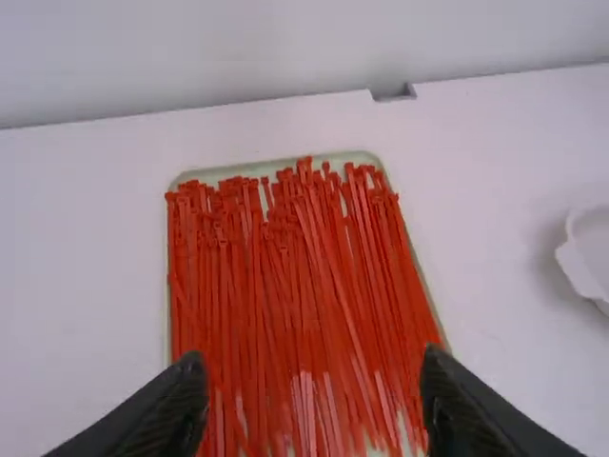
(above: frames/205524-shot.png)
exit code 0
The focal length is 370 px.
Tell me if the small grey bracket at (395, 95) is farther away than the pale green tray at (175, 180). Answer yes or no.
Yes

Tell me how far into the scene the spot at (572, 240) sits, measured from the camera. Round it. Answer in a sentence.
In camera coordinates, the spot at (572, 240) has a depth of 38 centimeters.

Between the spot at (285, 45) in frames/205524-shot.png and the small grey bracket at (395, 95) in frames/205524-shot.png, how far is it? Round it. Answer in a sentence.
The segment joining the small grey bracket at (395, 95) in frames/205524-shot.png and the spot at (285, 45) in frames/205524-shot.png has a length of 20 centimeters.

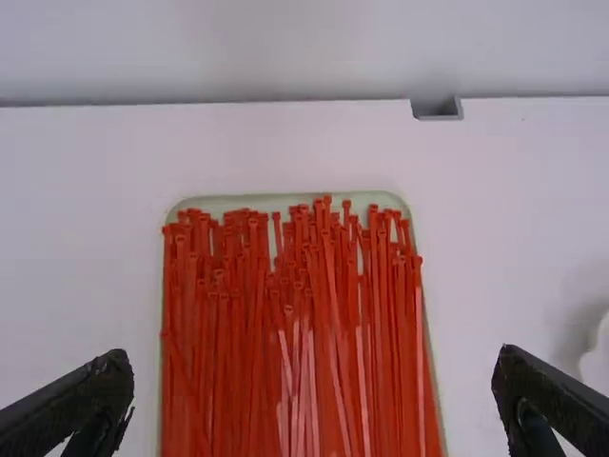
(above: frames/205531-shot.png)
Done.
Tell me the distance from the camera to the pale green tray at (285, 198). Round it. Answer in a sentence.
The depth of the pale green tray at (285, 198) is 41 centimeters.

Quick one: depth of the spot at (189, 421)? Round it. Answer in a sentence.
The depth of the spot at (189, 421) is 33 centimeters.

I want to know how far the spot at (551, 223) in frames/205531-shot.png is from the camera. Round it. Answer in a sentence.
Along the camera's viewing axis, the spot at (551, 223) in frames/205531-shot.png is 43 centimeters out.

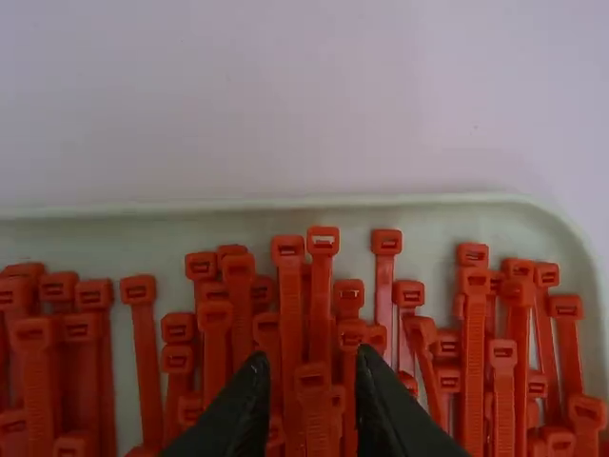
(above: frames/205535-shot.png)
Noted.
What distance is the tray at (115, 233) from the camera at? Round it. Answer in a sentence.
The range from the camera to the tray at (115, 233) is 11 centimeters.

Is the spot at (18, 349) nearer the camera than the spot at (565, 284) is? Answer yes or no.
Yes

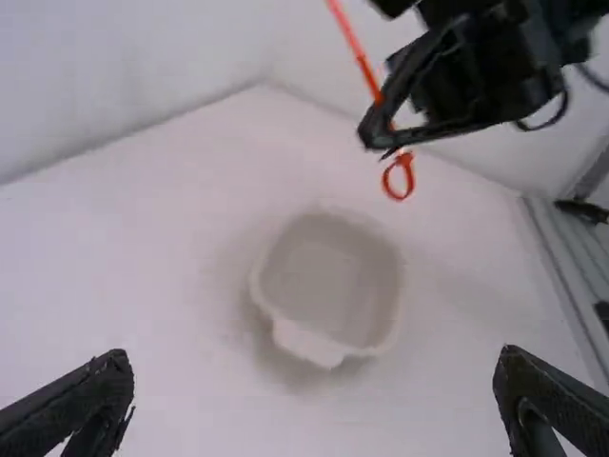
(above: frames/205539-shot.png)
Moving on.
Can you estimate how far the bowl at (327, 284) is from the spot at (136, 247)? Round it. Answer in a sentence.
The vector from the spot at (136, 247) to the bowl at (327, 284) has a length of 20 centimeters.

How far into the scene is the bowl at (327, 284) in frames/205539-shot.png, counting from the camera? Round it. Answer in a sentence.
The depth of the bowl at (327, 284) in frames/205539-shot.png is 41 centimeters.

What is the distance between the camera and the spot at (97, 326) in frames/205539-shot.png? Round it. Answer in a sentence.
The spot at (97, 326) in frames/205539-shot.png lies at roughly 29 centimeters from the camera.

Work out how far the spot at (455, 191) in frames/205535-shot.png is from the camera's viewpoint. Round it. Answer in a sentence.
The distance between the lens and the spot at (455, 191) in frames/205535-shot.png is 13 centimeters.

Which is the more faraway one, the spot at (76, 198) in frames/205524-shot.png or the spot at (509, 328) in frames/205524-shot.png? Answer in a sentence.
Between the spot at (76, 198) in frames/205524-shot.png and the spot at (509, 328) in frames/205524-shot.png, the object deeper in the scene is the spot at (76, 198) in frames/205524-shot.png.

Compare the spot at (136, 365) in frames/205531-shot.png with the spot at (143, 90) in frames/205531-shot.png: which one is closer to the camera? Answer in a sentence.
Of the spot at (136, 365) in frames/205531-shot.png and the spot at (143, 90) in frames/205531-shot.png, nearest the camera position is the spot at (136, 365) in frames/205531-shot.png.

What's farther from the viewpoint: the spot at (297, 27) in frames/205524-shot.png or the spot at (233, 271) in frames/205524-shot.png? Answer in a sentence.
Of the spot at (297, 27) in frames/205524-shot.png and the spot at (233, 271) in frames/205524-shot.png, the one with the larger depth is the spot at (297, 27) in frames/205524-shot.png.

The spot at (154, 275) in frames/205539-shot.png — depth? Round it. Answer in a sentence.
The estimated depth of the spot at (154, 275) in frames/205539-shot.png from the camera is 35 centimeters.

